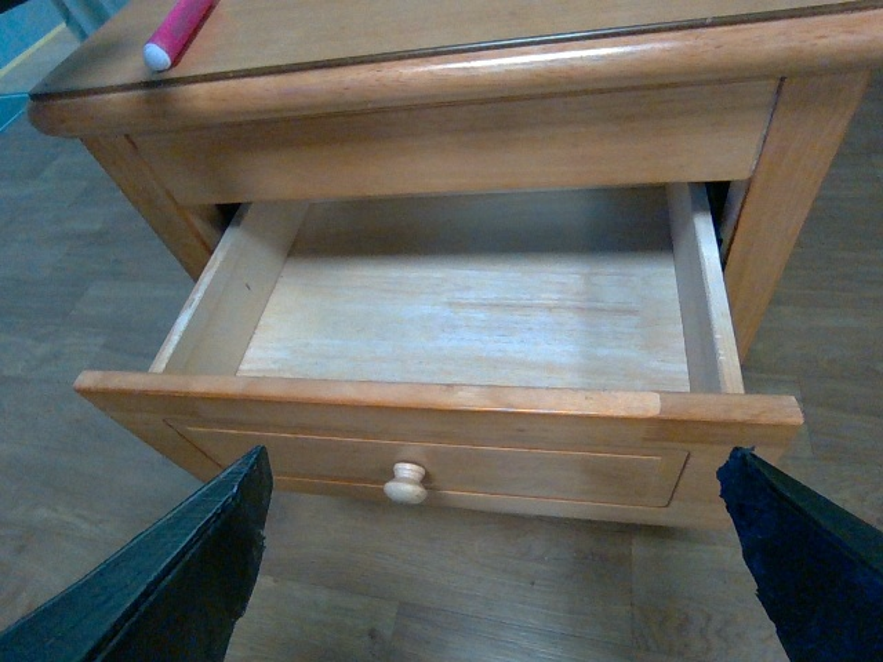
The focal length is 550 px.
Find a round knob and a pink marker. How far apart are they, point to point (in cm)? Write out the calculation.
Round knob: pixel (406, 490), depth ≈ 30.5 cm
Pink marker: pixel (182, 24), depth ≈ 33.3 cm
Gap in the image plane ≈ 31.0 cm
Depth gap = 33.3 - 30.5 = 2.8 cm
Total distance = √(gap in the image plane² + depth gap²) = √(31.0² + 2.8²) = 31.1 cm
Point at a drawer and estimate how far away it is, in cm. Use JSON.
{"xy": [526, 345], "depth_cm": 40.1}
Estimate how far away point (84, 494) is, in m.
0.773
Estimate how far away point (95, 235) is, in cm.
117.1
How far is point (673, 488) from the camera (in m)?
0.292
